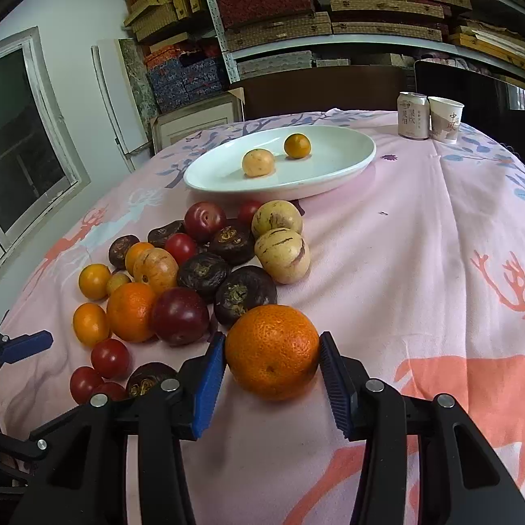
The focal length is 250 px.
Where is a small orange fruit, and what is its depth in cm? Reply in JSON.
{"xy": [273, 341], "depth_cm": 10.2}
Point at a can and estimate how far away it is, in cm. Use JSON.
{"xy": [412, 104], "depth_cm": 31.5}
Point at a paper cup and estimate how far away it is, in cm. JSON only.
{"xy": [446, 112], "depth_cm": 28.7}
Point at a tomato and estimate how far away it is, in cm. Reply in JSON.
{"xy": [109, 356], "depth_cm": 13.9}
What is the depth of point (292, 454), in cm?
9.6
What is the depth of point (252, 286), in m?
0.16
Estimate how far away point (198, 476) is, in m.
0.09
